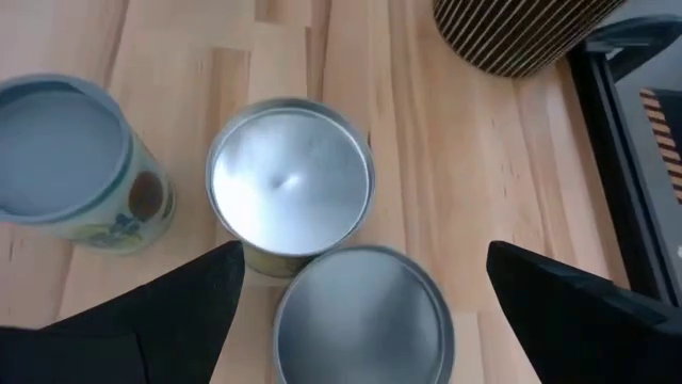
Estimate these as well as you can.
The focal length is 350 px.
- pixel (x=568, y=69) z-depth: 33 cm
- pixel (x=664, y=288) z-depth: 25 cm
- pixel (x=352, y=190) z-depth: 15 cm
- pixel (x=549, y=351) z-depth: 8 cm
